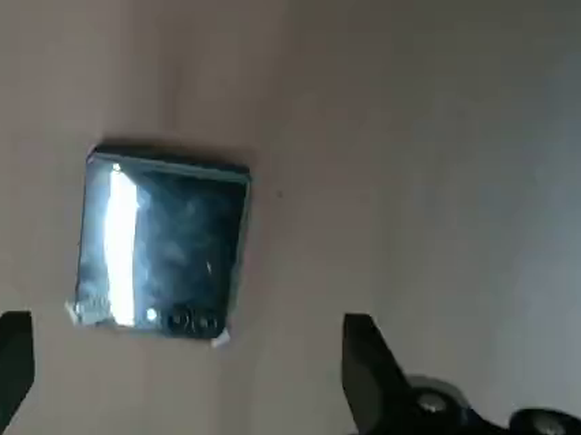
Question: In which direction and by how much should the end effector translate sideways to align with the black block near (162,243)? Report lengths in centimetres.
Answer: 1.9 cm to the left

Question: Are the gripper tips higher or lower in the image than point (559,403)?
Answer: higher

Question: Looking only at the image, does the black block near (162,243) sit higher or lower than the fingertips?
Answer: higher

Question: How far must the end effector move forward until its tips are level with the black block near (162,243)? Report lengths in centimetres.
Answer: 8.6 cm

